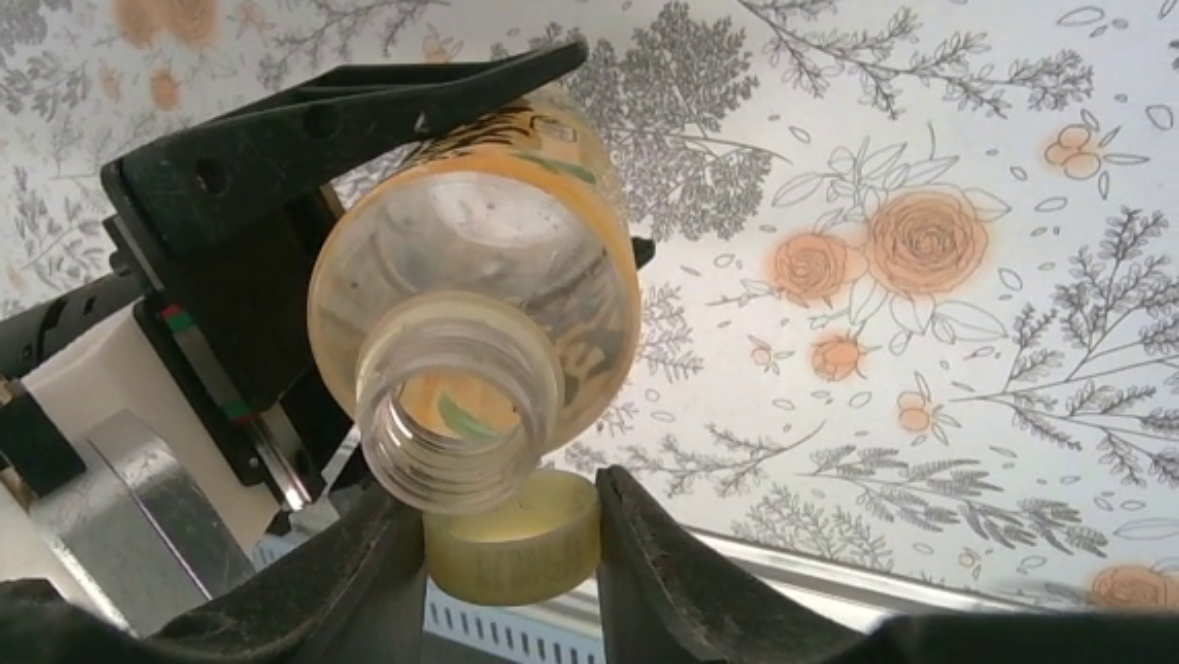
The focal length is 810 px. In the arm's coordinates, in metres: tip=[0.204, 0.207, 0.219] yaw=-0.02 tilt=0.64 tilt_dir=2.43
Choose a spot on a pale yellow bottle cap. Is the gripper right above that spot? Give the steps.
Pale yellow bottle cap: pixel (522, 551)
Spot straight below the gripper: (513, 476)
Offset right in the picture ≈ 0.013 m
Offset up in the picture ≈ 0.001 m
Picture right, in the arm's axes = (cos(yaw), sin(yaw)) = (cos(-0.02), sin(-0.02)) = (1.000, -0.020)
Picture up, in the arm's axes = (-sin(yaw), cos(yaw)) = (0.020, 1.000)
Move = offset right × picture right + offset up × picture up = 0.013 × (1.000, -0.020) + 0.001 × (0.020, 1.000) = (0.013, 0.001) m
Target = tip + move = (0.204, 0.207) + (0.013, 0.001) = (0.217, 0.208) m
Length of the move = √(0.013² + 0.001²) = 0.013 m
Lined up (within 0.02 m)? 0.013 < 0.02, so yes
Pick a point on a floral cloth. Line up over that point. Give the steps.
Floral cloth: pixel (883, 102)
Spot straight below the gripper: (513, 476)
Offset right in the picture ≈ 0.025 m
Offset up in the picture ≈ 0.041 m
Picture right, in the arm's axes = (cos(yaw), sin(yaw)) = (cos(-0.02), sin(-0.02)) = (1.000, -0.020)
Picture up, in the arm's axes = (-sin(yaw), cos(yaw)) = (0.020, 1.000)
Move = offset right × picture right + offset up × picture up = 0.025 × (1.000, -0.020) + 0.041 × (0.020, 1.000) = (0.026, 0.041) m
Target = tip + move = (0.204, 0.207) + (0.026, 0.041) = (0.230, 0.248) m
Length of the move = √(0.026² + 0.041²) = 0.049 m
Lined up to begin with (within 0.02 m)? 0.049 ≥ 0.02, so no
